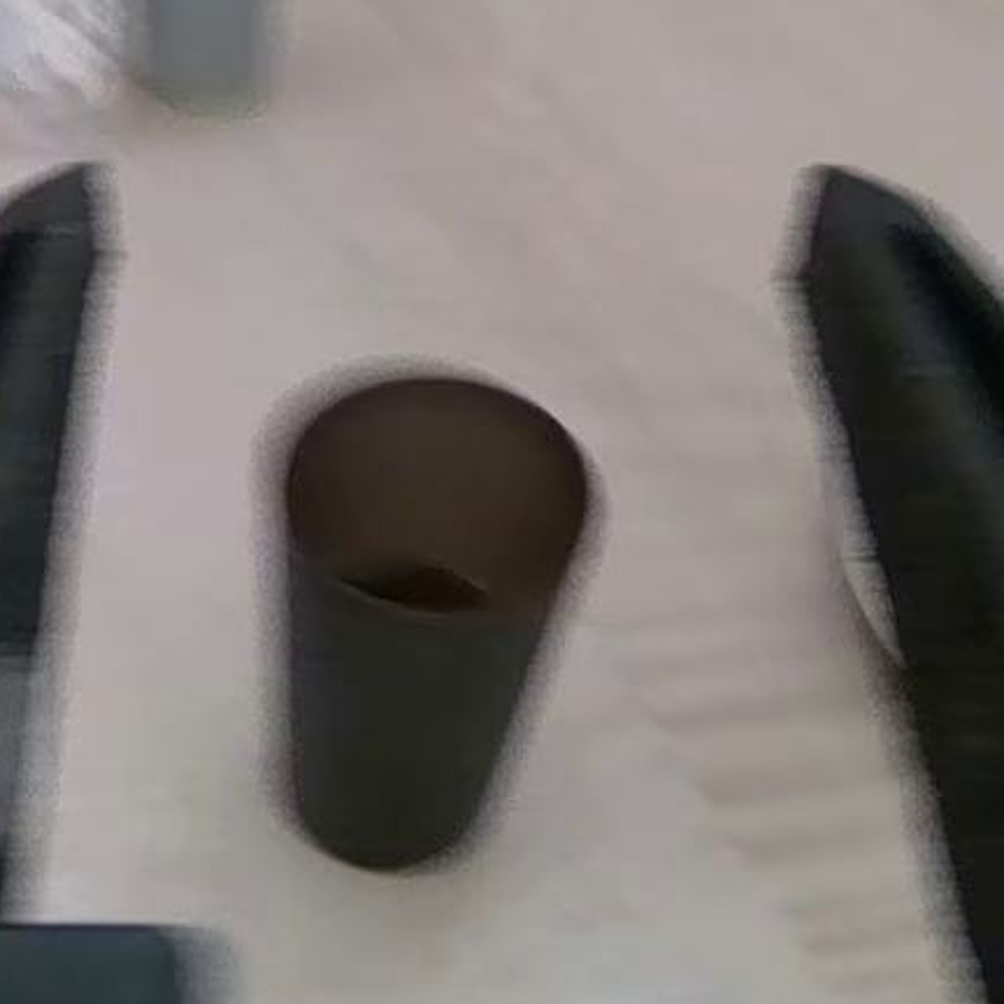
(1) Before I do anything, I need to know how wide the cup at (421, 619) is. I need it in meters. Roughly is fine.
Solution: Looks like 0.06 m.
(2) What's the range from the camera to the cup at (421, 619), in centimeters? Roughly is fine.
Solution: The cup at (421, 619) sits about 32 cm away.
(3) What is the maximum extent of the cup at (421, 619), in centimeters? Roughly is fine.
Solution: My estimate is 12 cm.
